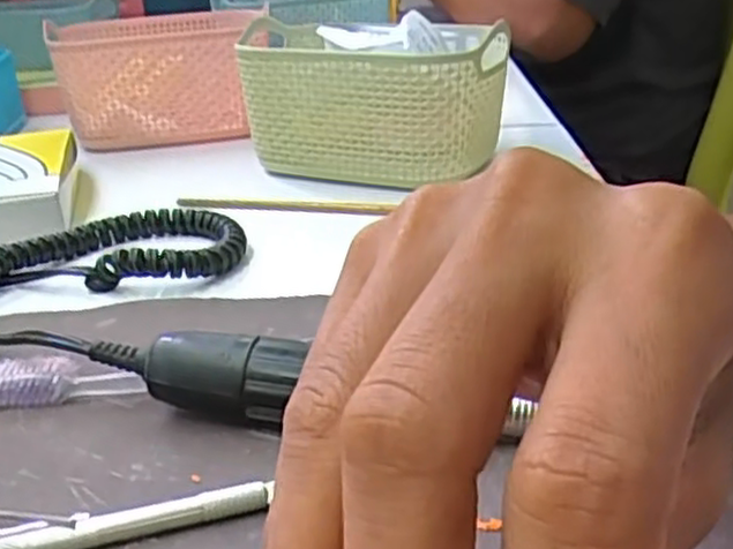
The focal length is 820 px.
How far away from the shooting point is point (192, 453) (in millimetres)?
268

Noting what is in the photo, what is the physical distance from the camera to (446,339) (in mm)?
112

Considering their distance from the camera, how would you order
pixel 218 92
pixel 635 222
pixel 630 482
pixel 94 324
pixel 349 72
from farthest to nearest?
1. pixel 218 92
2. pixel 349 72
3. pixel 94 324
4. pixel 635 222
5. pixel 630 482

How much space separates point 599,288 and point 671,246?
0.45 inches

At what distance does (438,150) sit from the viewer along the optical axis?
480mm

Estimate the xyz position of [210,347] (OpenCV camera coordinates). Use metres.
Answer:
(-0.054, 0.025, 0.281)

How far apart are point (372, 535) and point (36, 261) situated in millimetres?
350

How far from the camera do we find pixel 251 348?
0.28 m

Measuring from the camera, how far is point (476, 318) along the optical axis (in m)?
0.11

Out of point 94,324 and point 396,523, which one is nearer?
point 396,523

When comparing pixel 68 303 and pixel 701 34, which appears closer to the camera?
pixel 68 303

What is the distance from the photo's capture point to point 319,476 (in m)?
0.12

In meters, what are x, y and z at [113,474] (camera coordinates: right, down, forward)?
(-0.081, 0.064, 0.261)

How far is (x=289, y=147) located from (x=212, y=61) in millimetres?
124

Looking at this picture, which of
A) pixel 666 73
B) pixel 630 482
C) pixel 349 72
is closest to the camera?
pixel 630 482

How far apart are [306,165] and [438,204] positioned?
381 millimetres

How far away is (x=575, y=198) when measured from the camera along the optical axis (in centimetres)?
13.0

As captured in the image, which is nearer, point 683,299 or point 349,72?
point 683,299

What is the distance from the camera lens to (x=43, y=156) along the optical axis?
1.672 feet

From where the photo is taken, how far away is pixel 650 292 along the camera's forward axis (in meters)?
0.11

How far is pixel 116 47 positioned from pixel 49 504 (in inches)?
16.01

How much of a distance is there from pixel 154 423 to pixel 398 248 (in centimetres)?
17.3

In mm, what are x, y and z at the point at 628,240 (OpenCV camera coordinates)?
(38, -5, 120)
